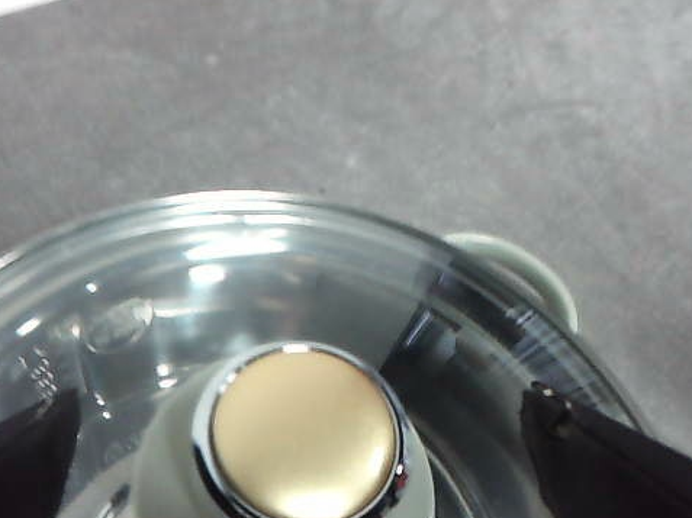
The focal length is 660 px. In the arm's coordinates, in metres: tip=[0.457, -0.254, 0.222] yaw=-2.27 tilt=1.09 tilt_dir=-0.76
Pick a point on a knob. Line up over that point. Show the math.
Knob: at (301, 454)
Spot straight below the gripper: (295, 440)
Offset right in the image ≈ 0.001 m
Offset up in the image ≈ -0.003 m
Image right, in the arm's axes = (cos(yaw), sin(yaw)) = (cos(-2.27), sin(-2.27)) = (-0.644, -0.765)
Image up, in the arm's axes = (-sin(yaw), cos(yaw)) = (0.765, -0.644)
Move = offset right × image right + offset up × image up = 0.001 × (-0.644, -0.765) + (-0.003) × (0.765, -0.644) = (-0.003, 0.001) m
Target = tip + move = (0.457, -0.254) + (-0.003, 0.001) = (0.454, -0.253) m
Distance to move = √((-0.003)² + 0.001²) = 0.003 m
Lined up to begin with (within 0.02 m)? 0.003 < 0.02, so yes
